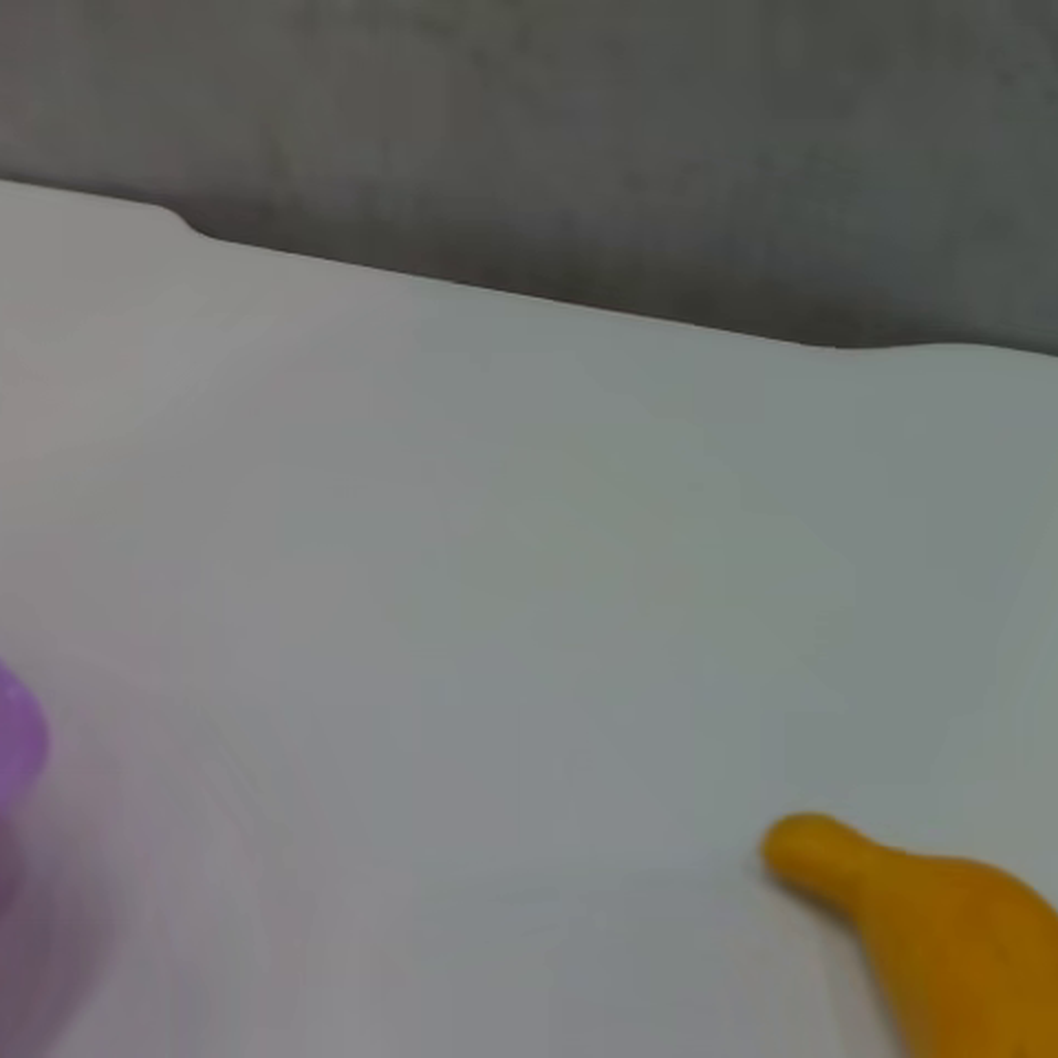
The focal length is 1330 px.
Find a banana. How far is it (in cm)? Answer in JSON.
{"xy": [962, 937], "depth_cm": 26.0}
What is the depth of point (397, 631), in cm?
38.9
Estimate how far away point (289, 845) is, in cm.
32.1
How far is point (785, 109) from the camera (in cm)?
51.9
